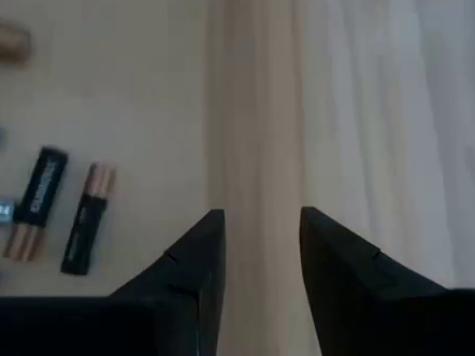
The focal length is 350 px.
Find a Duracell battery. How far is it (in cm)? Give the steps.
Pixel: (31, 215)
Opposite edges: (18, 260), (53, 148)
Size in the image = sqrt((53 - 18)^2 + (260 - 148)^2) = 117 px
Actual size ≈ 4.2 cm
Depth = focal length * actual size / size in the image = 350 * 4.2 / 117 = 12.6 cm
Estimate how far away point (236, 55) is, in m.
0.173
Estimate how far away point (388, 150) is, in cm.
19.2
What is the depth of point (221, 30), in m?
0.173
